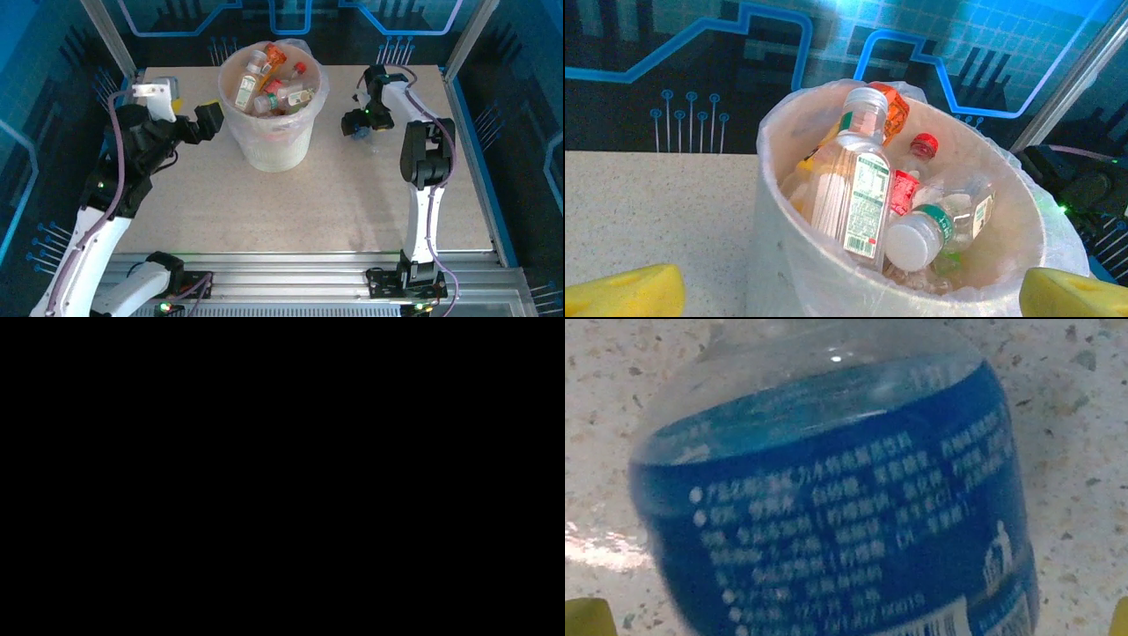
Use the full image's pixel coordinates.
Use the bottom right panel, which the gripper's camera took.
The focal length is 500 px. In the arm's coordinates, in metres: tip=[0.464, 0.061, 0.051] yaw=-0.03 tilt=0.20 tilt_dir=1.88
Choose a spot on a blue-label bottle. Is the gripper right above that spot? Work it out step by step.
Blue-label bottle: at (838, 533)
Where the gripper would land: (860, 621)
Gap right in the image ≈ 0.000 m
Gap up in the image ≈ 0.031 m
Image right, in the arm's axes = (cos(yaw), sin(yaw)) = (cos(-0.03), sin(-0.03)) = (1.000, -0.030)
Image up, in the arm's axes = (-sin(yaw), cos(yaw)) = (0.030, 1.000)
Move = gap right × image right + gap up × image up = 0.000 × (1.000, -0.030) + 0.031 × (0.030, 1.000) = (0.001, 0.031) m
Goal = tip + move = (0.464, 0.061) + (0.001, 0.031) = (0.465, 0.092) m
Length of the move = √(0.001² + 0.031²) = 0.031 m
Lined up (within 0.02 m)? 0.031 ≥ 0.02, so no
